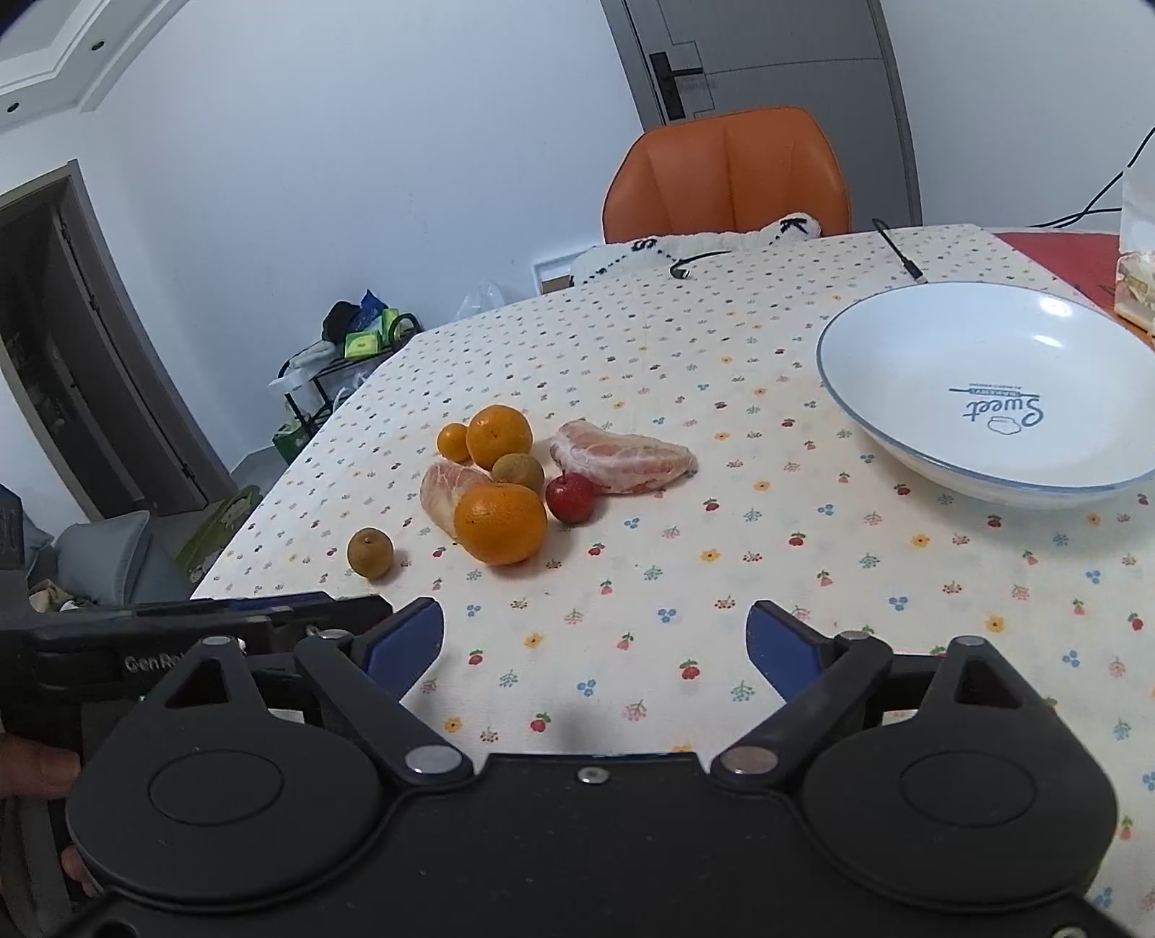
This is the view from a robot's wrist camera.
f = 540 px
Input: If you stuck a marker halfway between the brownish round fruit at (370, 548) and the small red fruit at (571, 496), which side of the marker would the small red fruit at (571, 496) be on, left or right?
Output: right
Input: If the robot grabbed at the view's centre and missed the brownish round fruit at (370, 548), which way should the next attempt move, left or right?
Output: left
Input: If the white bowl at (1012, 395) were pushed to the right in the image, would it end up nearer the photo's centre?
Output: no
